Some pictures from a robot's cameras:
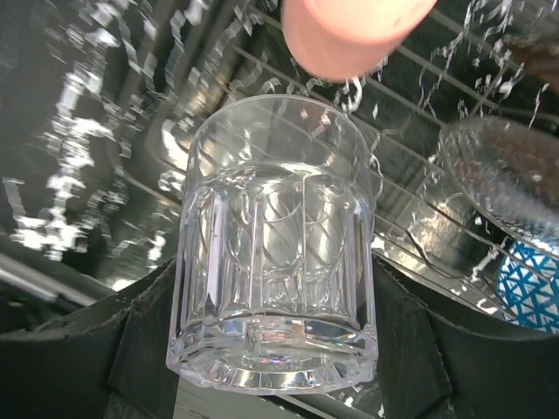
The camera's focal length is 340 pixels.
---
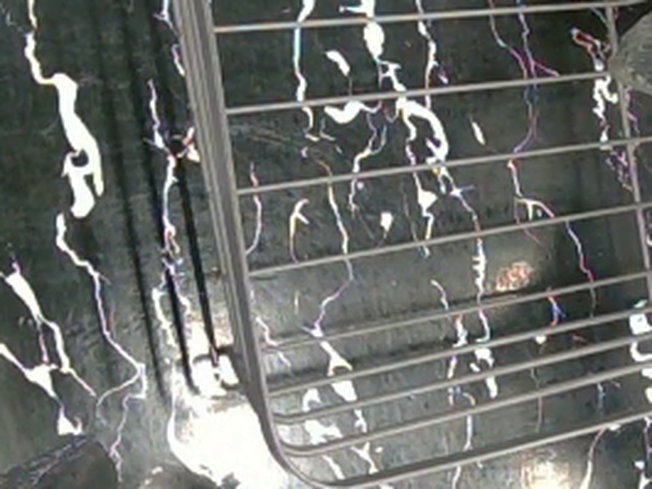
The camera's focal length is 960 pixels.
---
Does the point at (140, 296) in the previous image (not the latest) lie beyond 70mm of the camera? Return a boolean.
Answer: True
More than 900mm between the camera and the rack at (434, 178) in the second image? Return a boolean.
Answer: False
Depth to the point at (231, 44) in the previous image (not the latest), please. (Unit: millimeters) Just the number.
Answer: 281
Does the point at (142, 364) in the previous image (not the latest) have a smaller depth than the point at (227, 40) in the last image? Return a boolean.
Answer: True
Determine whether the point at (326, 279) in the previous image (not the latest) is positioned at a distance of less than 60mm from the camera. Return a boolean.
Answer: False
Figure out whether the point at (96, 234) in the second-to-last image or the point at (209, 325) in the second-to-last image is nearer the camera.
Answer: point at (209, 325) in the second-to-last image
